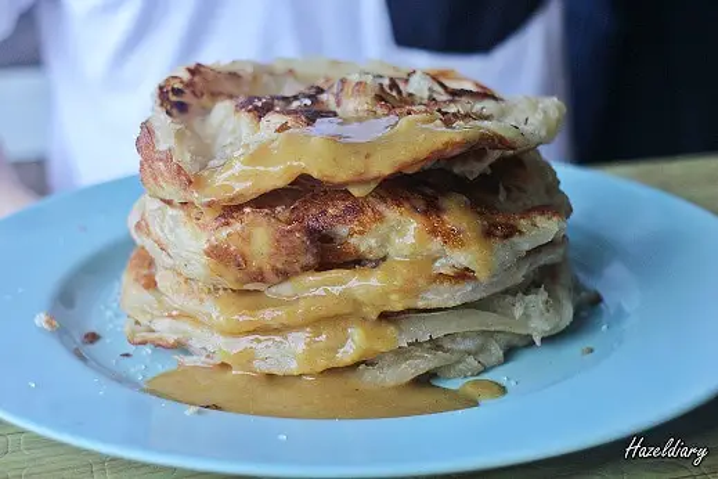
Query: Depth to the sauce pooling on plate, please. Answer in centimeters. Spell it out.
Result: forty-three centimetres
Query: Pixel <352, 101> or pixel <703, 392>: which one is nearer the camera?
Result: pixel <703, 392>
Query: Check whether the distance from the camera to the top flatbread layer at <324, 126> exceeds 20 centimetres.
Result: yes
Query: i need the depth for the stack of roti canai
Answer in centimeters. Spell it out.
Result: forty-four centimetres
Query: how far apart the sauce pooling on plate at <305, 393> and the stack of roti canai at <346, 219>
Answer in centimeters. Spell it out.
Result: five centimetres
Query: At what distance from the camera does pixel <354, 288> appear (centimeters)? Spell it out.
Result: forty-three centimetres
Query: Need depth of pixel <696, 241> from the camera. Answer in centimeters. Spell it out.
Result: fifty-one centimetres
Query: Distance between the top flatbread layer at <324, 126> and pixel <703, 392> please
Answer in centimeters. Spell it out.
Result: thirteen centimetres
